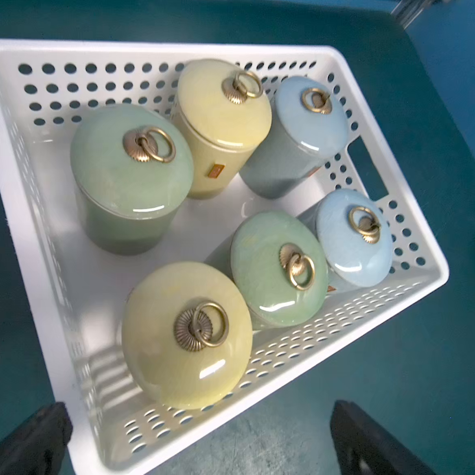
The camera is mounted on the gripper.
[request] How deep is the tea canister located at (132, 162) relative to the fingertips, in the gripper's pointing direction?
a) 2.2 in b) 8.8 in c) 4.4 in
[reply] c) 4.4 in
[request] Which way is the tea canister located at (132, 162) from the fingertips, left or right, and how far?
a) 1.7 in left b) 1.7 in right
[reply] a) 1.7 in left
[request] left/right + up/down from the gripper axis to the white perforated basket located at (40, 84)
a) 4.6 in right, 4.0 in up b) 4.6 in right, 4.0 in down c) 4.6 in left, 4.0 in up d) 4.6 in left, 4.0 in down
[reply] c) 4.6 in left, 4.0 in up
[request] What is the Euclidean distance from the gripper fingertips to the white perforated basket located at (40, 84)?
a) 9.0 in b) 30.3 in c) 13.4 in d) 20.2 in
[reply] a) 9.0 in
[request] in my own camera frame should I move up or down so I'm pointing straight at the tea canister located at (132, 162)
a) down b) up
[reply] b) up
